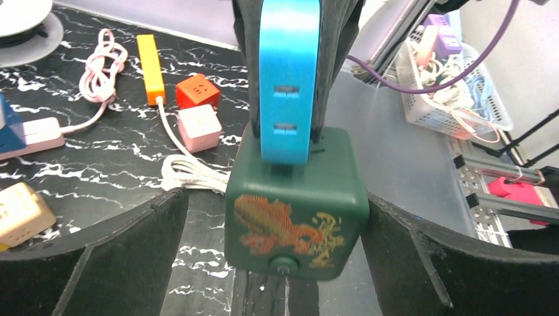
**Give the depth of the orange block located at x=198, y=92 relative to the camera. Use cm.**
Approximately 53.7 cm.

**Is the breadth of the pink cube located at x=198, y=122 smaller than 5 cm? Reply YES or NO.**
NO

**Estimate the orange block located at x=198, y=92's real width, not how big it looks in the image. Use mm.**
My estimate is 80 mm.

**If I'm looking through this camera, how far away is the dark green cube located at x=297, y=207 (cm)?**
The depth is 10.7 cm.

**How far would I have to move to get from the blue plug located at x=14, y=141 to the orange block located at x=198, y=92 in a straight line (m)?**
Somewhere around 0.287 m.

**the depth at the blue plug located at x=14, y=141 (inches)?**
Approximately 16.2 in.

